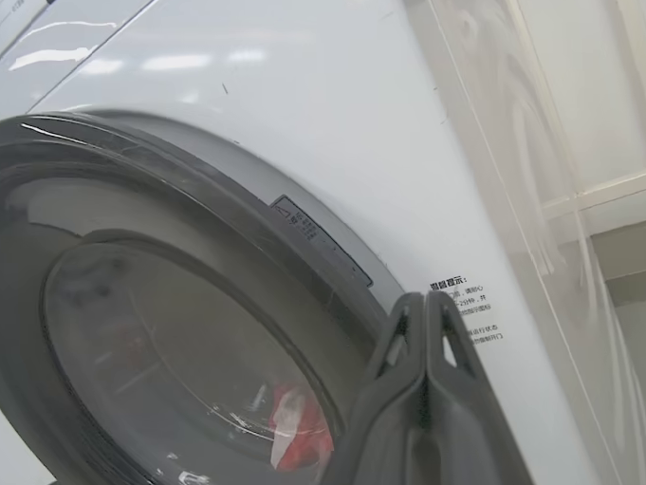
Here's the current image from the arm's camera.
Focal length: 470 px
Work out which of point (504, 281) and point (186, 247) is closer to the camera.
Point (504, 281).
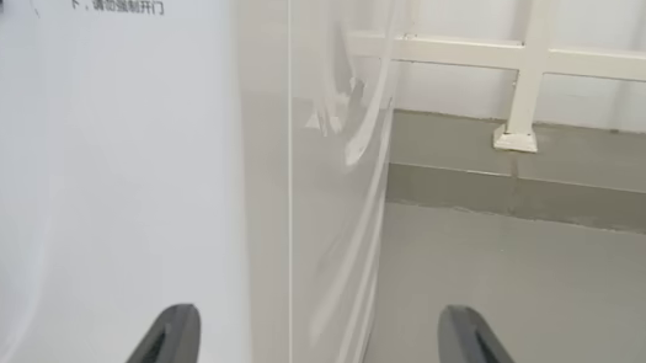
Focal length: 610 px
Work out which of point (231, 159) and point (636, 68) is closer to the camera.
Point (231, 159).
